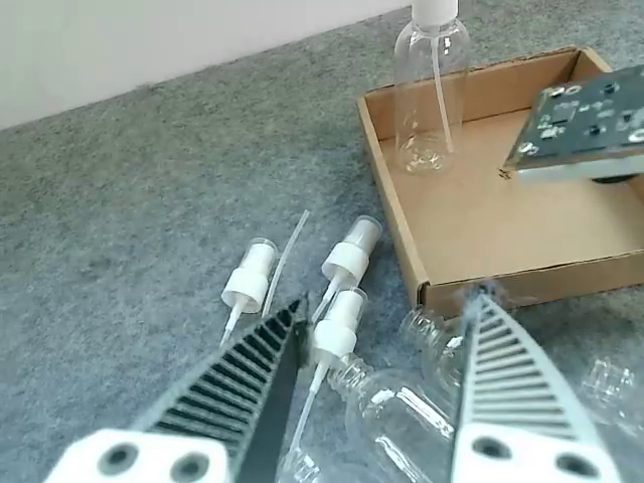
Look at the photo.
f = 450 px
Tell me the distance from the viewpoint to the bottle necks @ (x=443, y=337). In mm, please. 235 millimeters
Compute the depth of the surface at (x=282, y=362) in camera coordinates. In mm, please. 110 millimeters
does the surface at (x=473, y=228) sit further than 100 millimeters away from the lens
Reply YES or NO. YES
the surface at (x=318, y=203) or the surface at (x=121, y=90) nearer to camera The surface at (x=318, y=203)
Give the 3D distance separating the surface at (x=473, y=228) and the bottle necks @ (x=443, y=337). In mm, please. 73 millimeters
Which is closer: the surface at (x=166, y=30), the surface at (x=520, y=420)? The surface at (x=520, y=420)
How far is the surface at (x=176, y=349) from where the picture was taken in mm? 253 millimeters
